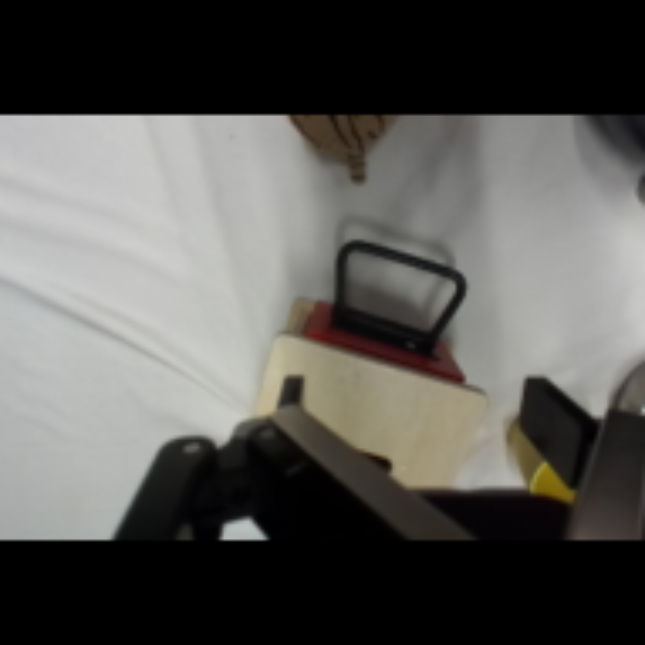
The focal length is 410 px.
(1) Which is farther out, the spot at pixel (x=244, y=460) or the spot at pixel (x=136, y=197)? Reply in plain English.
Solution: Between the spot at pixel (x=244, y=460) and the spot at pixel (x=136, y=197), the one lying at greater depth is the spot at pixel (x=136, y=197).
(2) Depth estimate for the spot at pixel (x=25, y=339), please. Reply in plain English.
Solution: Seen from the camera, the spot at pixel (x=25, y=339) lies at a depth of 40.8 cm.
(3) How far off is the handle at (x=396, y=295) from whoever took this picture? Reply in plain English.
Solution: The range from the camera to the handle at (x=396, y=295) is 36.6 cm.
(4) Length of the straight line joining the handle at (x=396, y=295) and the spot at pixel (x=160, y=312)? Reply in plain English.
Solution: A string stretched from the handle at (x=396, y=295) to the spot at pixel (x=160, y=312) would measure 22.1 cm.
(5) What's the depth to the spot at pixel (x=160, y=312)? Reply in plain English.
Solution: Measured from the camera, the spot at pixel (x=160, y=312) is 38.9 cm away.
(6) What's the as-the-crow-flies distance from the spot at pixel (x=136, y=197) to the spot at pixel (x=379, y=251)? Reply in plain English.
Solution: The distance from the spot at pixel (x=136, y=197) to the spot at pixel (x=379, y=251) is 21.6 cm.
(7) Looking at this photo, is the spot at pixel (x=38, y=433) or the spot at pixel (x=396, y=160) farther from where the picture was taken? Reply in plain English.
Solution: Of the two, the spot at pixel (x=38, y=433) and the spot at pixel (x=396, y=160), the farther is the spot at pixel (x=38, y=433).
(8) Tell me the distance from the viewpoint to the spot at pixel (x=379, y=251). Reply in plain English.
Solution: From where the picture was taken, the spot at pixel (x=379, y=251) is about 35.1 cm away.
